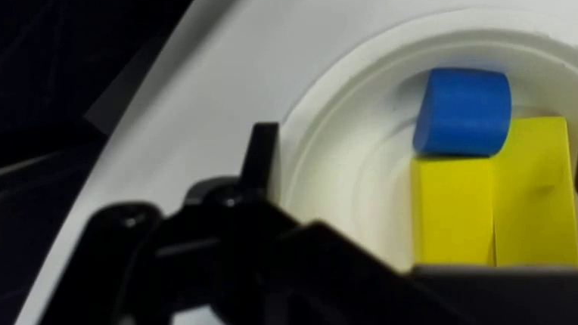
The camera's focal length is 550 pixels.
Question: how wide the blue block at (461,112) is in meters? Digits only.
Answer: 0.034

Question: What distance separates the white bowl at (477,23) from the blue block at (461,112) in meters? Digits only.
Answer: 0.037

